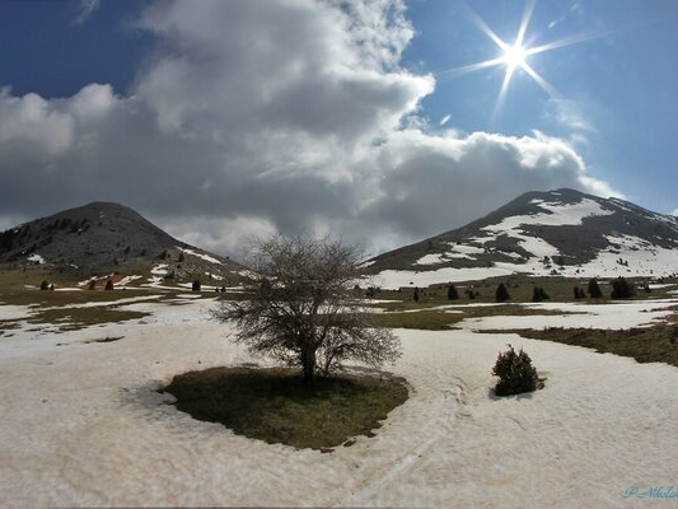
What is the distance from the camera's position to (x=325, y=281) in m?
24.6

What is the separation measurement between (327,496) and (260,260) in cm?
1469

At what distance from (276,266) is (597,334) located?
28.2 metres

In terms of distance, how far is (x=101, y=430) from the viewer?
17.4 meters

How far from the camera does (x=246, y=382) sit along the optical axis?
26.3 metres

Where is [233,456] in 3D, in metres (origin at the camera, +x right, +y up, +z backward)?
(-3.65, -6.97, -15.56)

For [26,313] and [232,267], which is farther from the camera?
[26,313]

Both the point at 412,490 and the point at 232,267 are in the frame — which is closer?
the point at 412,490

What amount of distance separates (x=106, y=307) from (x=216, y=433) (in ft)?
183

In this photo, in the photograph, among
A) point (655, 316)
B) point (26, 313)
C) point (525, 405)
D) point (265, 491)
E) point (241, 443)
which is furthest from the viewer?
point (26, 313)

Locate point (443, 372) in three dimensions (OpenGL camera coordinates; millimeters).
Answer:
(6765, -7671, -29386)

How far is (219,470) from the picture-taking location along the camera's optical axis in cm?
1435

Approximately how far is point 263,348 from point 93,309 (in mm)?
45709

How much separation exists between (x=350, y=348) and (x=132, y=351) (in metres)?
17.8

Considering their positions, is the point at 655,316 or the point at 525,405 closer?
the point at 525,405

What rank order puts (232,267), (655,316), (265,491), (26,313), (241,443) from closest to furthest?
(265,491)
(241,443)
(232,267)
(655,316)
(26,313)

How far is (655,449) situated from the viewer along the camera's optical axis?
15220mm

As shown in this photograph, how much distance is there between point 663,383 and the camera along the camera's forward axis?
22141 millimetres

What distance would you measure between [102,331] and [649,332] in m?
47.6

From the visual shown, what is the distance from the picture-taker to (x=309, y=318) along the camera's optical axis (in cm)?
2467

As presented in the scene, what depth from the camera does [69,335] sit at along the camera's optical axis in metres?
41.1

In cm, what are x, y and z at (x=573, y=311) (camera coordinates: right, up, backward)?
(3038, -741, -5890)

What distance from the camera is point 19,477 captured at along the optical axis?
1338cm
